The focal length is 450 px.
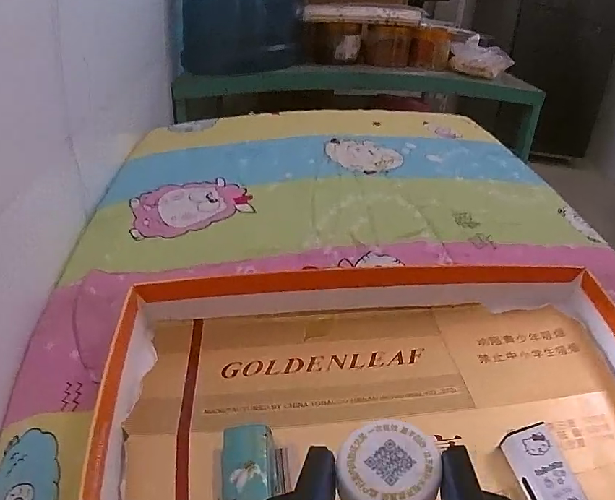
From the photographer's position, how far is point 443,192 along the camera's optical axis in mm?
425

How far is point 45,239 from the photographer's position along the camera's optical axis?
0.325m

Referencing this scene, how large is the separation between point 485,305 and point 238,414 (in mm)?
175

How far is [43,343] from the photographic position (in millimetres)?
263

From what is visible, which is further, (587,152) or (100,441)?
(587,152)

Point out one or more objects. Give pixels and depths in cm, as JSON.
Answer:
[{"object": "teal lighter-like case", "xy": [247, 480], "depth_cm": 16.6}, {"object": "orange-rimmed cardboard box", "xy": [366, 279], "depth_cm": 26.4}, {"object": "QR code", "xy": [389, 470], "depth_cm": 10.5}, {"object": "striped cartoon cloth", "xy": [323, 194], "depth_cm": 41.4}]

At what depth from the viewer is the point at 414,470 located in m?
0.105

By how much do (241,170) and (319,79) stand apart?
48.4cm

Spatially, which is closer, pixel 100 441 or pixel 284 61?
pixel 100 441

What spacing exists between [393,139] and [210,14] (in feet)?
1.788

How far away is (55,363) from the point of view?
24.7cm

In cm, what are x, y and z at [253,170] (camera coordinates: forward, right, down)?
(46.7, -5.9, -8.6)

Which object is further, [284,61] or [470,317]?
[284,61]

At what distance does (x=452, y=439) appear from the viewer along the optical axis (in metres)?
0.190

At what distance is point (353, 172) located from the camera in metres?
0.457

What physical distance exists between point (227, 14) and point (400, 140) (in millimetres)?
533

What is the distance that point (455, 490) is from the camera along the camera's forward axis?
86 mm

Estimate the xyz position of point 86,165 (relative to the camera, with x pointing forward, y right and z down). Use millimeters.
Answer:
(421, -232, -97)
